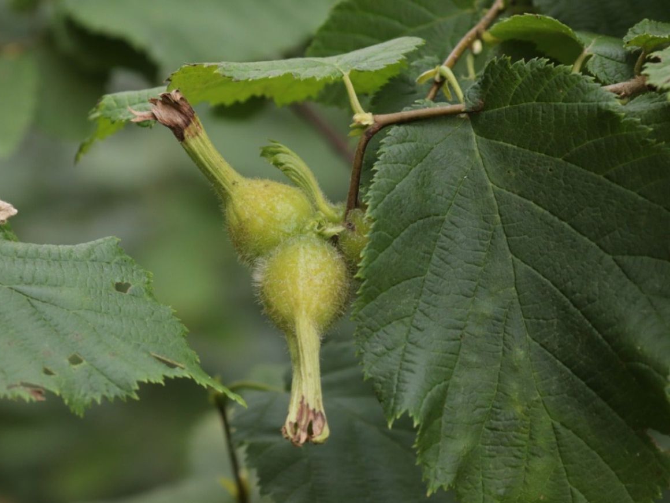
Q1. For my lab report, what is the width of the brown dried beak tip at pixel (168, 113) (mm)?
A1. Approximately 6 millimetres

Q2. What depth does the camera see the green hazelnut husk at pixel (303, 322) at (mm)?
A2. Approximately 224 millimetres

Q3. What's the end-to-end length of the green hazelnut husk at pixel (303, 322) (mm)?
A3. Approximately 36 millimetres

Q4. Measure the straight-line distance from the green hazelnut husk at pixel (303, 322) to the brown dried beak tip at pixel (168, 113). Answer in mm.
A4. Approximately 44 millimetres

